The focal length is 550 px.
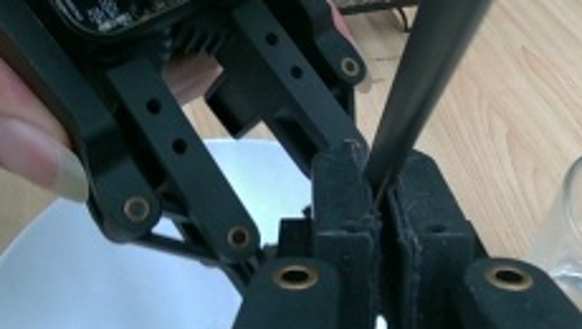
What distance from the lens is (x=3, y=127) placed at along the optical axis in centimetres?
11.6

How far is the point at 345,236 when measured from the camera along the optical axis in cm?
7.4

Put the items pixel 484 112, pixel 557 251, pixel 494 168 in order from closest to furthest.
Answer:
pixel 557 251, pixel 494 168, pixel 484 112

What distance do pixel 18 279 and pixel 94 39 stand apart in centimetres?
15.8

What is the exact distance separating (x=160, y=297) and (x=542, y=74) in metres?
0.282

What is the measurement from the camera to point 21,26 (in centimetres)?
11.3

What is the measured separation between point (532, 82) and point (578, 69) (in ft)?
0.127

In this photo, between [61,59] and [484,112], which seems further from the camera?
[484,112]

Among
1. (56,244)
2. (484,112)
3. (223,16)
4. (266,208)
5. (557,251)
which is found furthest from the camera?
(484,112)

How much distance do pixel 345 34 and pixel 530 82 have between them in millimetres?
237

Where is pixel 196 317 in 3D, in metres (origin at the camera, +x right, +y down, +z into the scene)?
(-0.040, 0.066, 0.240)

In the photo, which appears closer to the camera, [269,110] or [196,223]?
[196,223]

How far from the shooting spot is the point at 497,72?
36.3 centimetres

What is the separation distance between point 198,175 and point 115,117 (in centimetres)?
2.3

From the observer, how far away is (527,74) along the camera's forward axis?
36.2cm

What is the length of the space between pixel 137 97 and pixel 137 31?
0.014m

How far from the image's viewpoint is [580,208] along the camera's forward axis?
0.224 m

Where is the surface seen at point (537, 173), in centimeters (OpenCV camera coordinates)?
(14.1, 0.5, 30.6)

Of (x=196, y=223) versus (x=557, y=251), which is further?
(x=557, y=251)

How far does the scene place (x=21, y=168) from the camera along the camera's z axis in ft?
0.391

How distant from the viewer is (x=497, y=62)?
36.9 cm

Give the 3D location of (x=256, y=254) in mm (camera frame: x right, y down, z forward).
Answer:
(-8, 21, 131)

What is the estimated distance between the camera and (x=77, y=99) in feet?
0.383
